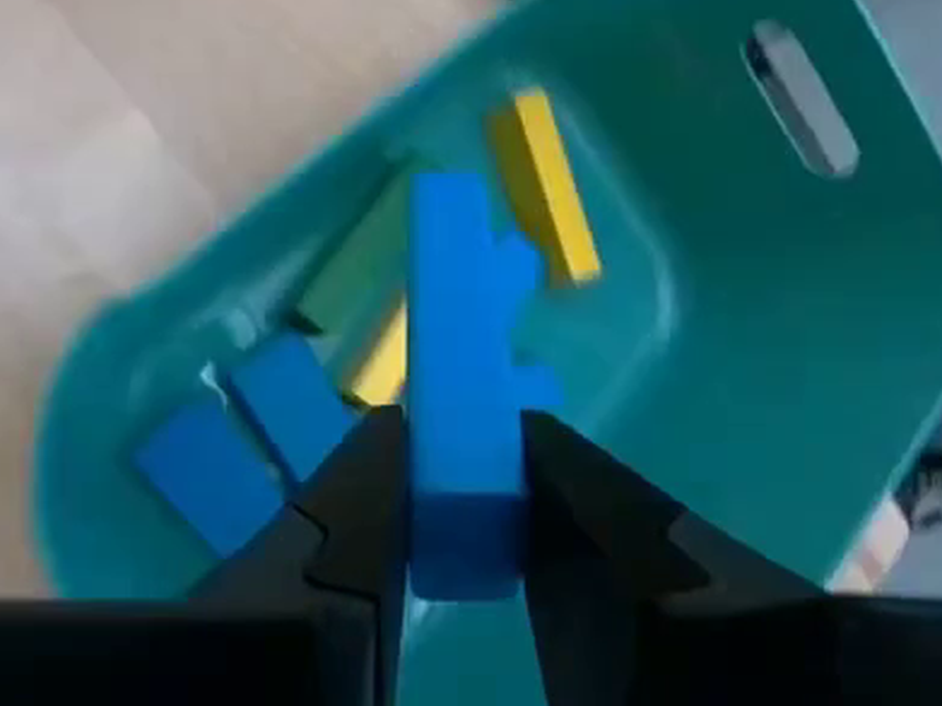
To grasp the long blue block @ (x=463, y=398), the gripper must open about 1.3 centimeters.
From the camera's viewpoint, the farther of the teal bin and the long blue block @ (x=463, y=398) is the teal bin.
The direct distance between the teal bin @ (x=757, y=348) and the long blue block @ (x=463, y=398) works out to 25.9 centimeters.
